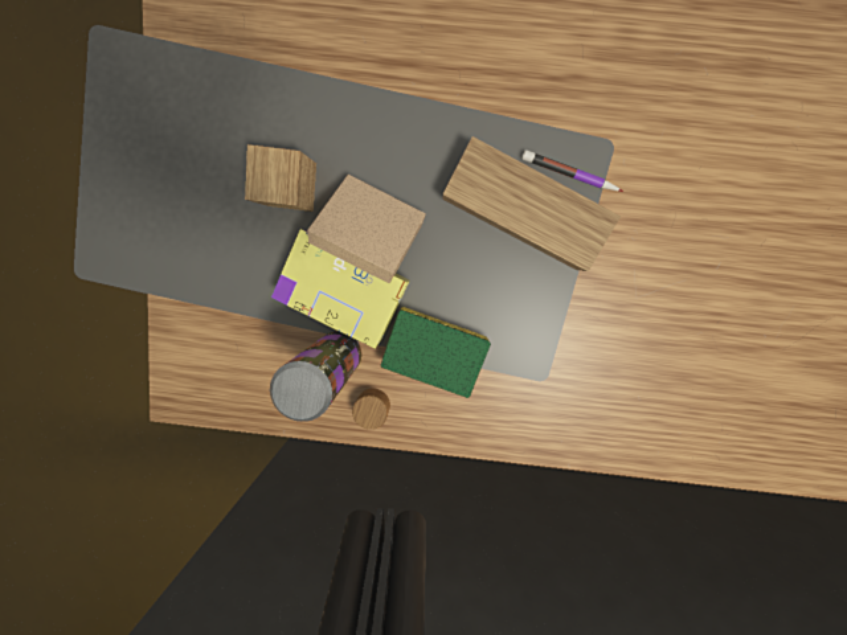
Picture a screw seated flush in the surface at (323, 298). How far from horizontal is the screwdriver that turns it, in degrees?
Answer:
90 deg
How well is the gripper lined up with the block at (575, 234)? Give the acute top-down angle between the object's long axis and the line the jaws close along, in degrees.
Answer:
27 deg
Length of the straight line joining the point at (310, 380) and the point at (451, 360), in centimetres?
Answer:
16.0 centimeters
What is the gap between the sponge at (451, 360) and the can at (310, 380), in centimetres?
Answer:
2.6 centimeters
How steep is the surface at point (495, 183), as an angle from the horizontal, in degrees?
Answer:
0 deg
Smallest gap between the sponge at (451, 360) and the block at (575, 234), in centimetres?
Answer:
11.2 centimeters
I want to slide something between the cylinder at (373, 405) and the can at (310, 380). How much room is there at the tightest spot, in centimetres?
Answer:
2.7 centimeters
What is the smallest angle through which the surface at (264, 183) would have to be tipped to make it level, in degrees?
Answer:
0 deg
